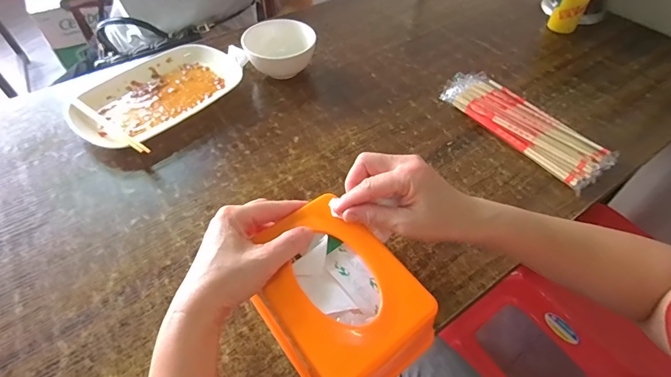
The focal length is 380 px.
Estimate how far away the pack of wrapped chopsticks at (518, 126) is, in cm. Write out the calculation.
Edge pixels: (447, 85), (600, 175)
Actual size ≈ 24.5 cm
Apparent size = √((600 − 447)² + (175 − 85)²) = 178 px
Depth = focal length × actual size ÷ apparent size = 380 × 24.5 ÷ 178 = 52.3 cm
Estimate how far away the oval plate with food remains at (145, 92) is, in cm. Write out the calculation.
Edge pixels: (82, 138), (247, 57)
Actual size ≈ 26.7 cm
Apparent size = √((247 − 82)² + (138 − 57)²) = 184 px
Depth = focal length × actual size ÷ apparent size = 380 × 26.7 ÷ 184 = 55.1 cm
